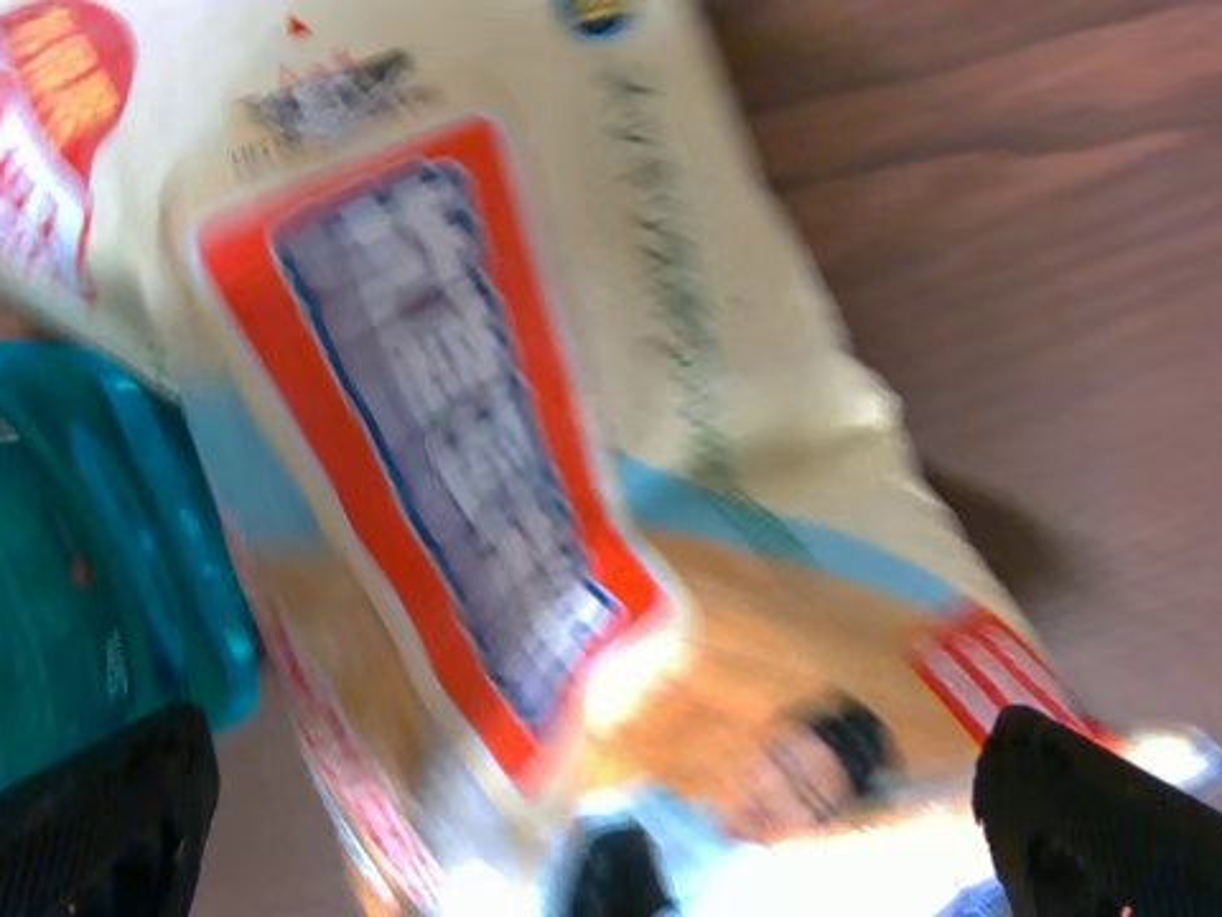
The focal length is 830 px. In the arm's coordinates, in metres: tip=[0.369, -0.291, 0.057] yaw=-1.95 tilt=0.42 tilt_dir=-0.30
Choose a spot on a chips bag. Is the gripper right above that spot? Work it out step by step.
Chips bag: pixel (650, 638)
Where the gripper would land: (590, 690)
Error right in the image ≈ 0.008 m
Error up in the image ≈ 0.007 m
Image right, in the arm's axes = (cos(yaw), sin(yaw)) = (cos(-1.95), sin(-1.95)) = (-0.370, -0.929)
Image up, in the arm's axes = (-sin(yaw), cos(yaw)) = (0.929, -0.370)
Move = error right × image right + error up × image up = 0.008 × (-0.370, -0.929) + 0.007 × (0.929, -0.370) = (0.004, -0.010) m
Goal = tip + move = (0.369, -0.291) + (0.004, -0.010) = (0.373, -0.301) m
Distance to move = √(0.004² + (-0.010)²) = 0.011 m
Lined up (within 0.02 m)? 0.011 < 0.02, so yes
